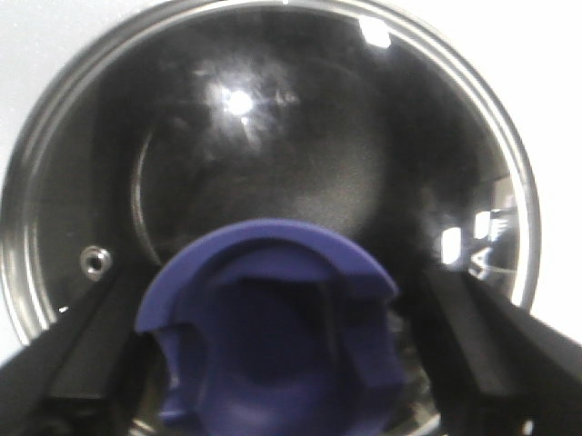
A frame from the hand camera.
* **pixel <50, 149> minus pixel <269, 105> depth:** -0.048 m
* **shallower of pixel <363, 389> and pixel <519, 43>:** pixel <363, 389>
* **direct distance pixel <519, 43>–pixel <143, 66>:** 0.173 m
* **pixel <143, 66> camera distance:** 0.169 m
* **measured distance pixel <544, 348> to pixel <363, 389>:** 0.034 m
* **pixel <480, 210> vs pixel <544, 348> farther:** pixel <480, 210>
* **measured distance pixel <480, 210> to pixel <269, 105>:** 0.094 m
